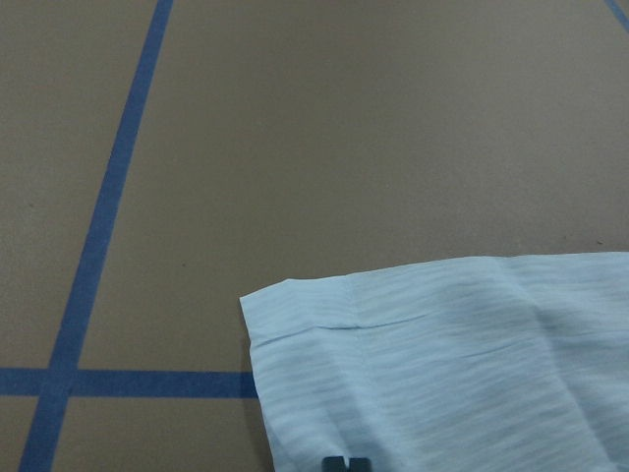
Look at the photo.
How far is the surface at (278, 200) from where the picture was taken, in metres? 0.227 m
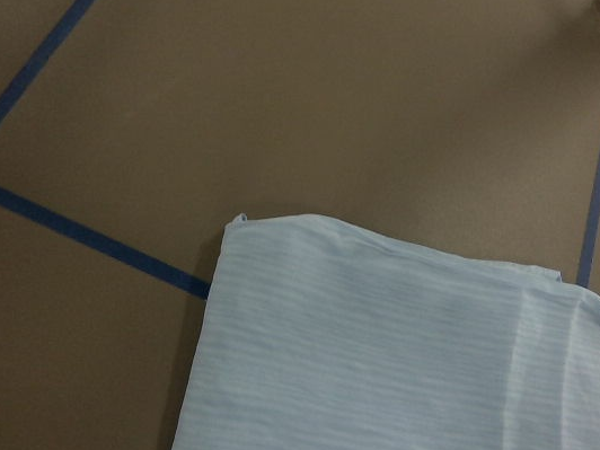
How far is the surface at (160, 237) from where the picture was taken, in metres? 0.318 m
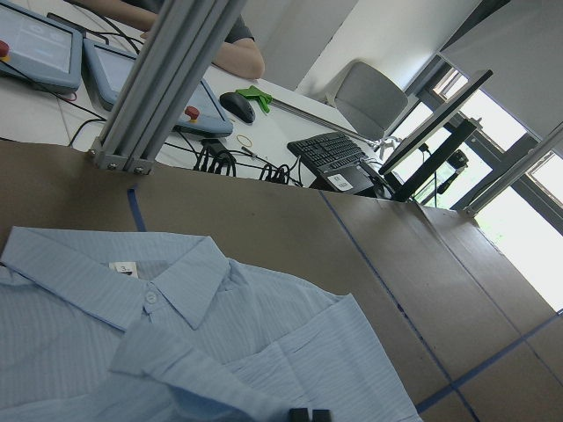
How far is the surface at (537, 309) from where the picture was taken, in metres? 1.093 m
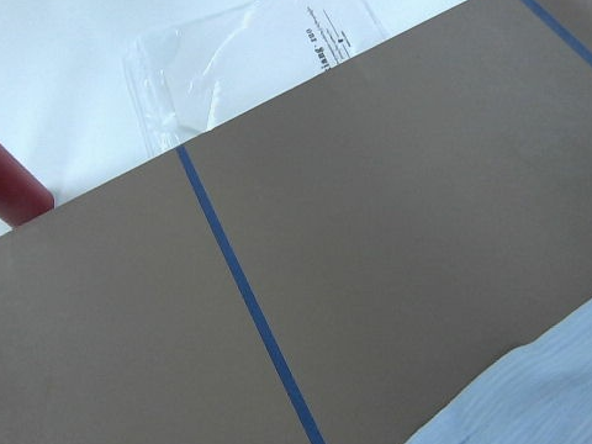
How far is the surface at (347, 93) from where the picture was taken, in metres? 0.599 m
